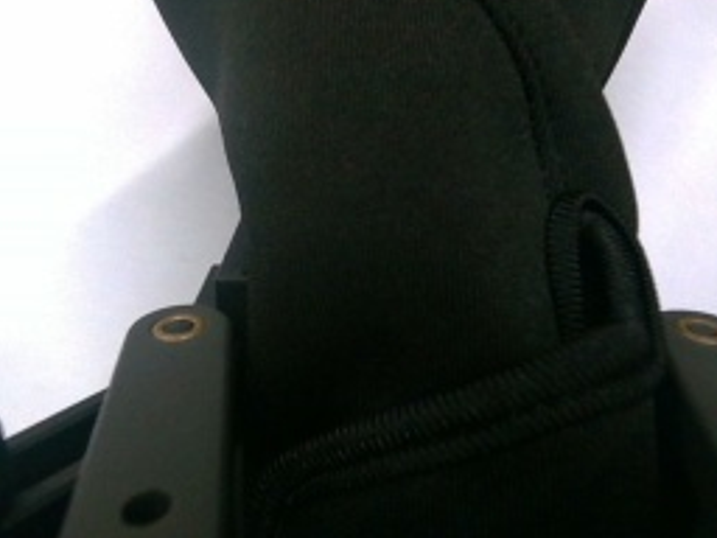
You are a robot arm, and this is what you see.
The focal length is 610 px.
Operator: From the black glove at 404,194, how far is the spot at pixel 651,96?
Robot: 13.6 cm
Operator: Report the depth value at the spot at pixel 362,516.
Robot: 6.9 cm
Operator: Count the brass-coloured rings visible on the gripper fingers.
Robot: Two rings
Operator: Which one is more distant from the lens: the spot at pixel 597,130 or the spot at pixel 127,71?
Robot: The spot at pixel 127,71
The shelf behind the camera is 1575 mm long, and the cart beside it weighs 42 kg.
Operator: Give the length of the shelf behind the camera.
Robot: 1575 mm
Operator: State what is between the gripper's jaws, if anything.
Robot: A black fabric item with stitched edges is between the jaws.
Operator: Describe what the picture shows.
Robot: A close-up of a dark, stitched fabric item between two dark gripper fingers, against a plain white background.
Operator: What is the distance between the camera and the black glove at 404,194?
Robot: 7.1 cm
